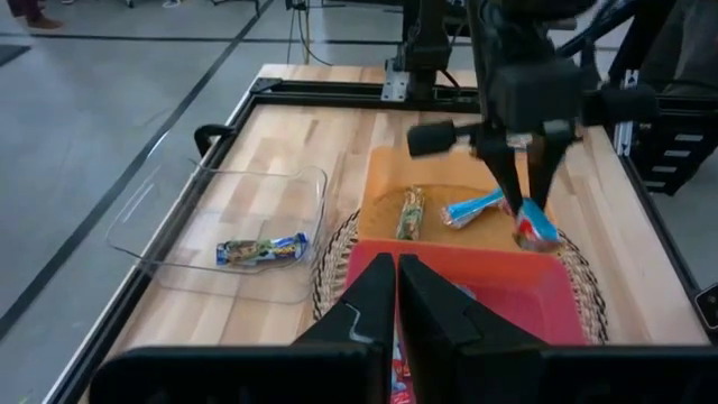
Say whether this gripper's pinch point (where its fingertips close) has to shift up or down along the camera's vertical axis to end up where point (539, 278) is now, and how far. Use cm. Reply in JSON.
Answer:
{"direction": "down", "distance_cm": 7.2}

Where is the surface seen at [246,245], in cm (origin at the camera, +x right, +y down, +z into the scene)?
(-16.5, 5.6, 51.8)

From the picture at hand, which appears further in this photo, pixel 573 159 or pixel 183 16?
pixel 183 16

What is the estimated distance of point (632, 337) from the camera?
0.43 m

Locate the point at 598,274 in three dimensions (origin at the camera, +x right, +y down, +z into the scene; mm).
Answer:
(322, 93, 491)

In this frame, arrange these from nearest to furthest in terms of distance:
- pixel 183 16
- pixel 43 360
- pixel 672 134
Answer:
pixel 672 134 → pixel 43 360 → pixel 183 16

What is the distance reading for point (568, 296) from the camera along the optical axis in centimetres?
39.7

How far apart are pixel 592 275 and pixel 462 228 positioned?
181 mm

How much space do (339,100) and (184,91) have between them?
220.1 cm

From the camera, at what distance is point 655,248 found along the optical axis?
1.687 feet

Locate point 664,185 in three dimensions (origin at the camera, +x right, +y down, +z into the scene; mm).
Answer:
(672, -44, 798)

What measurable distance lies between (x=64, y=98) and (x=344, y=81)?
269.1 centimetres

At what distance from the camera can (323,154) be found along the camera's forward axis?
0.69 meters

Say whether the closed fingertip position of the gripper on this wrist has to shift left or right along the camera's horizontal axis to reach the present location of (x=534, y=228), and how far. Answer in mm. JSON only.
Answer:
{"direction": "right", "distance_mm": 122}

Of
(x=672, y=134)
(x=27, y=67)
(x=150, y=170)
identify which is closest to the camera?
(x=672, y=134)

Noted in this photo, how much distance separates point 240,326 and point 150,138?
6.989 feet

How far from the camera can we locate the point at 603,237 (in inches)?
20.93

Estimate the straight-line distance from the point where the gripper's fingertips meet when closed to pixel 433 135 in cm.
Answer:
20.9

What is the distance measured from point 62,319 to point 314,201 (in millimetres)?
1436

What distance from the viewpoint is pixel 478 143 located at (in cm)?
29.4

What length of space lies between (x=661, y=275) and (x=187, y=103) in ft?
8.59

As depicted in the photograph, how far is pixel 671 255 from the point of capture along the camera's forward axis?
0.51 m

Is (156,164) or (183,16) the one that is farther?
(183,16)

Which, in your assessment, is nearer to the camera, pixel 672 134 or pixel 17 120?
pixel 672 134

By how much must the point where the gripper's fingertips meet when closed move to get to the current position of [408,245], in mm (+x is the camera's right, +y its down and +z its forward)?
(48, 30, 342)

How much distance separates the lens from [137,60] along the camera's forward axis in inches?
112.54

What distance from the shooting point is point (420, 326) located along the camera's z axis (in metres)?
0.08
